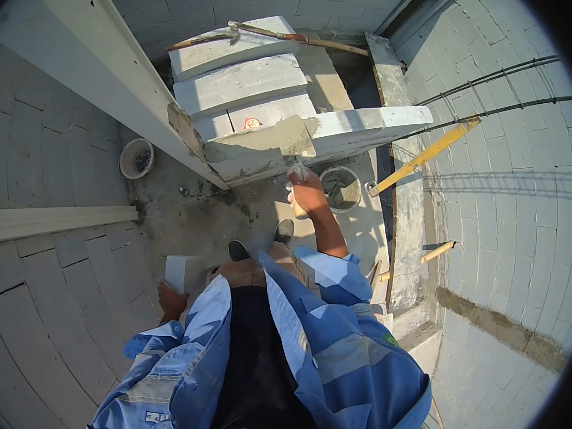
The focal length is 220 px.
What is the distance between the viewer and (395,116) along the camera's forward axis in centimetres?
66.2

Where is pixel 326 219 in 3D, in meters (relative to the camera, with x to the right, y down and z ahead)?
(0.084, 0.010, 0.451)

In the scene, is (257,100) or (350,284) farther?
(257,100)

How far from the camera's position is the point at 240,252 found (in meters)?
1.319

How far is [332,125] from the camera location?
62.1 cm

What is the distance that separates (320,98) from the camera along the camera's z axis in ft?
4.591

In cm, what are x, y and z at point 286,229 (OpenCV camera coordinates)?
(0.6, 9.3, 137.0)

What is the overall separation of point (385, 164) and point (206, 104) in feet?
7.786

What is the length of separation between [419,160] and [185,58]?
3.936ft

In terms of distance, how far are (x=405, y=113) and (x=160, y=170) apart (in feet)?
4.574

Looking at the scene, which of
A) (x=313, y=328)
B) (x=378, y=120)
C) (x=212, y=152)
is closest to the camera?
(x=313, y=328)

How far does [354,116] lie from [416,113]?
308 millimetres

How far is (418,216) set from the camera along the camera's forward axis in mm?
1463

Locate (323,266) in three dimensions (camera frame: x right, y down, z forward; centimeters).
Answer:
(7.3, 10.1, 41.4)

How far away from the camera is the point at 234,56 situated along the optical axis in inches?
30.15

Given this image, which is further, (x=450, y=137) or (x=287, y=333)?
(x=450, y=137)

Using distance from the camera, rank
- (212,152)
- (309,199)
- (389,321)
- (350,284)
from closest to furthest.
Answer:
(350,284) → (309,199) → (212,152) → (389,321)

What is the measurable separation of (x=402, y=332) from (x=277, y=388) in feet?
7.738

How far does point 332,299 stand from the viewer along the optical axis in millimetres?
418

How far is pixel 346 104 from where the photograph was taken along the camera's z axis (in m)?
1.418

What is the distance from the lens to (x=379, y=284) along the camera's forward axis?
5.010 ft

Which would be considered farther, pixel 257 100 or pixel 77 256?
pixel 257 100

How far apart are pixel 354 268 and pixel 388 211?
2.486m
